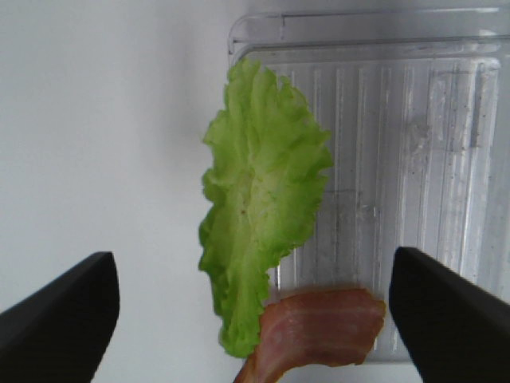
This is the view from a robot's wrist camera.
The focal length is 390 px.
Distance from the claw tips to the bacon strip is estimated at 0.122 metres.
